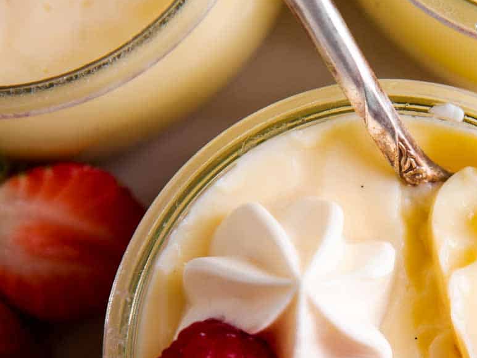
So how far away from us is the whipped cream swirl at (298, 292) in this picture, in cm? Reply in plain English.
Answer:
22.6 cm, roughly.
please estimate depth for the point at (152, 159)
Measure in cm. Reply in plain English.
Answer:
29.2 cm.
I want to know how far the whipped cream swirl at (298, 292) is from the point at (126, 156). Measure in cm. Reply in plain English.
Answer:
Somewhere around 7.7 cm.
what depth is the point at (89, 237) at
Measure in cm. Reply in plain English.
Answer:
Depth: 27.5 cm.
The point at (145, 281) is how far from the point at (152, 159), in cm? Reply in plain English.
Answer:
It's about 5.4 cm.
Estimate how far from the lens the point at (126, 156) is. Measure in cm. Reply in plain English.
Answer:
Somewhere near 29.1 cm.
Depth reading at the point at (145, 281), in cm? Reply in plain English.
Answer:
Roughly 24.3 cm.
